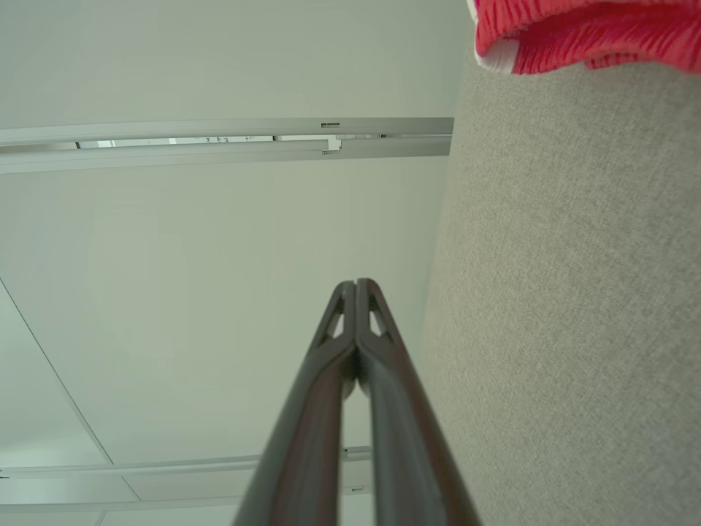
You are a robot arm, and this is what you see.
- point (x=217, y=33) z-depth: 551 mm
- distance point (x=345, y=176) to point (x=274, y=106): 178 mm
- sensor-to-point (x=85, y=56) distance: 548 mm
- depth of point (x=228, y=211): 699 mm
- depth reading for point (x=345, y=176): 689 mm
